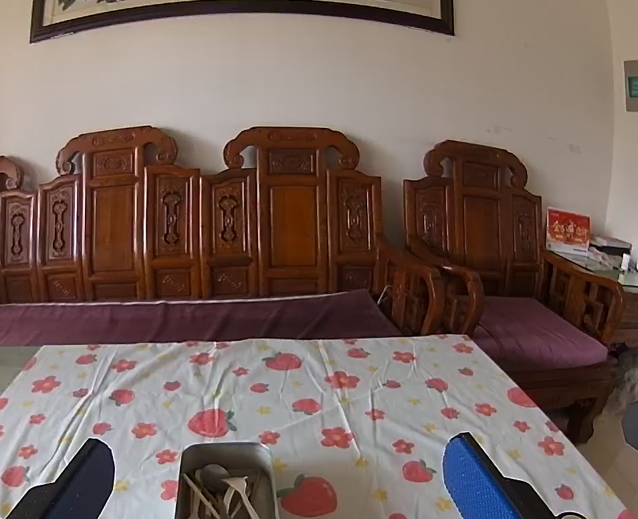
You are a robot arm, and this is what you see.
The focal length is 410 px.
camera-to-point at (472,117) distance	167 cm
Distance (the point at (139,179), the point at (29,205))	51 cm
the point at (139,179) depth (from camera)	148 cm
